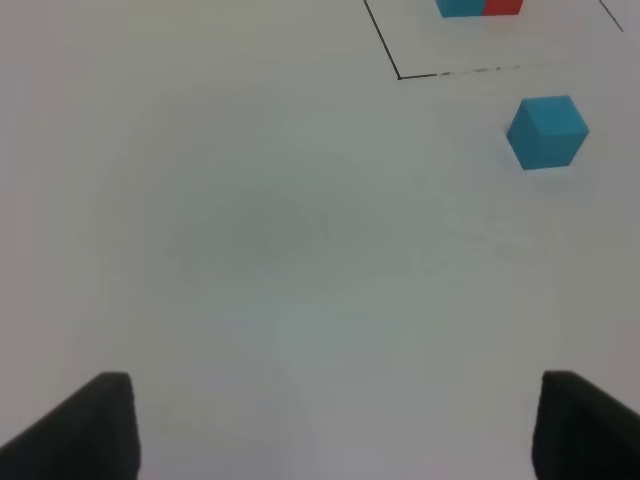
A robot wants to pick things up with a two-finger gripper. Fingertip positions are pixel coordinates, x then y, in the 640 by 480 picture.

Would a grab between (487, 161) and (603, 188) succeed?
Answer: No

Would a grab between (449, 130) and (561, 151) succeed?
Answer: No

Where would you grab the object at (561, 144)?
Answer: [[485, 135], [595, 151]]

